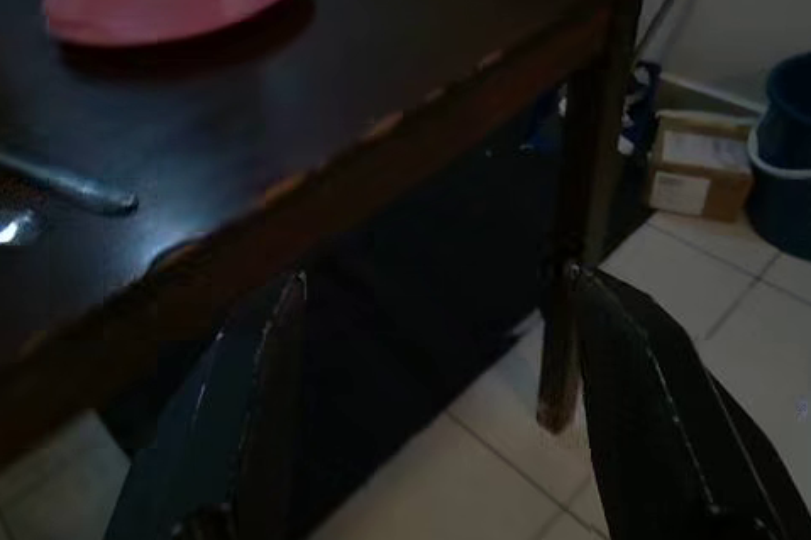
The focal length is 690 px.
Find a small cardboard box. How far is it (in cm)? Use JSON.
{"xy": [701, 163], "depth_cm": 115.3}
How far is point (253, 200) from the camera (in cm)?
34.0
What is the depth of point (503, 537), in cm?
84.0
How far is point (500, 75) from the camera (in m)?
0.435
